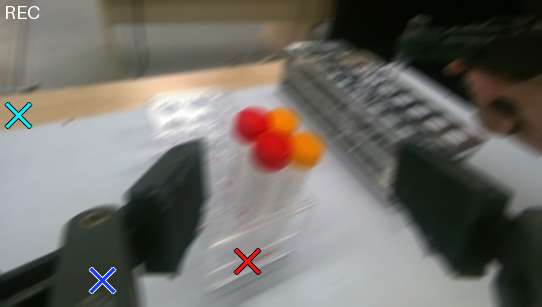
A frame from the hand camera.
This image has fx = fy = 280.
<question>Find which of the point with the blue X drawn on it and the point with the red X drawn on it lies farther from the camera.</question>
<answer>point with the red X drawn on it</answer>
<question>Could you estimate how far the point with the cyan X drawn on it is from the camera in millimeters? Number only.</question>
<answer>330</answer>
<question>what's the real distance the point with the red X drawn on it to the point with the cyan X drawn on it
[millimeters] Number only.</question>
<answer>335</answer>
